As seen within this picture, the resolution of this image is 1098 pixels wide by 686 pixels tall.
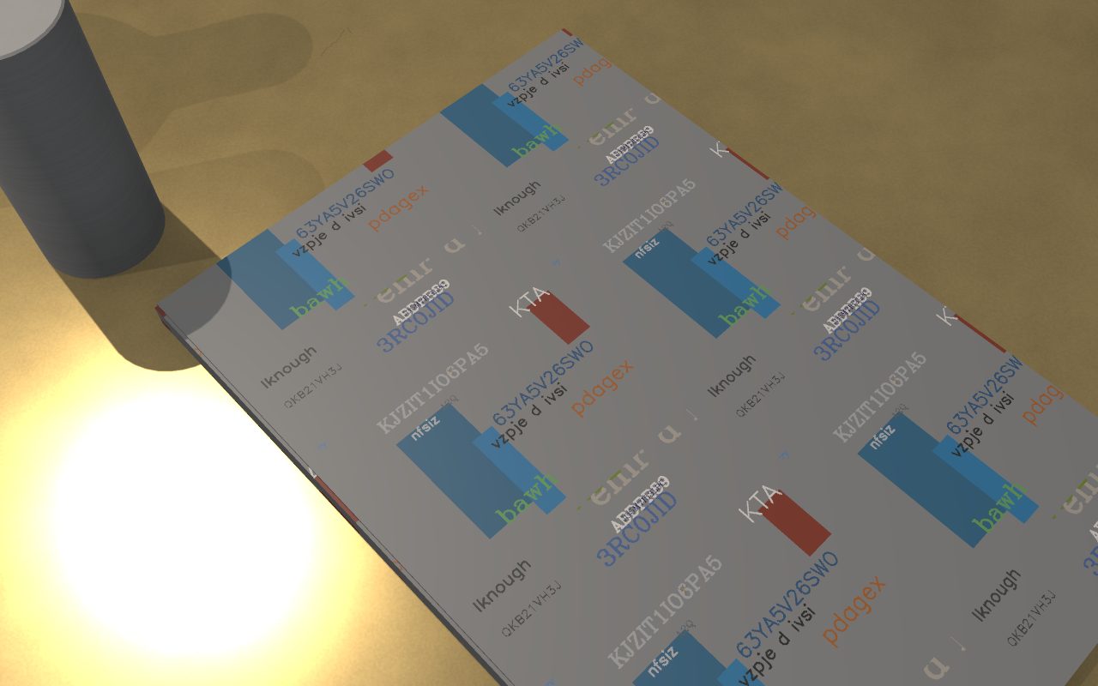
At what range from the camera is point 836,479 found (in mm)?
292

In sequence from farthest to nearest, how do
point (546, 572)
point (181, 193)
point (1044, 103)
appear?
point (1044, 103) > point (181, 193) > point (546, 572)

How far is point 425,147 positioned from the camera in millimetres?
351

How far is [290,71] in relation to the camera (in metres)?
0.381

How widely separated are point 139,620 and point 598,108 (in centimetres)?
20.5

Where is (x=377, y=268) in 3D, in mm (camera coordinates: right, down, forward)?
(-51, -22, 326)

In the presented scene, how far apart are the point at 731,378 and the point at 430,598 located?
4.01 inches

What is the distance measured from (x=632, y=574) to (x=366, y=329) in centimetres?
10.2

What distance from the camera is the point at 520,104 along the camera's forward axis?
0.361m

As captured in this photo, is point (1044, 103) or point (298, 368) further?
point (1044, 103)

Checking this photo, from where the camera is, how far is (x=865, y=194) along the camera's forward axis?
35.5 centimetres

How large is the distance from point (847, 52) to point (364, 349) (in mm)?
203

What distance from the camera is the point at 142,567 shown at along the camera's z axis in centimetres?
28.7

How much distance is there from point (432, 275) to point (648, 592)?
0.368 ft

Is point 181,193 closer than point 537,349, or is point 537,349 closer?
point 537,349

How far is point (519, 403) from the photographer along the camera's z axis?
303 mm

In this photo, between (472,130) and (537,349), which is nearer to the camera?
(537,349)

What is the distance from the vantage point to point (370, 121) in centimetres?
36.9

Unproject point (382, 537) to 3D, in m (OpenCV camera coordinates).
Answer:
(-0.042, 0.049, 0.282)

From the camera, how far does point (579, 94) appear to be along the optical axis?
36.4 cm

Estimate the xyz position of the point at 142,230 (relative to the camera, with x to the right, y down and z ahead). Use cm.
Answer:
(-12.1, -3.4, 33.1)

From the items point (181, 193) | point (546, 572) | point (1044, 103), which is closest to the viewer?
point (546, 572)

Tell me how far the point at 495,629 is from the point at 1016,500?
13.9 cm
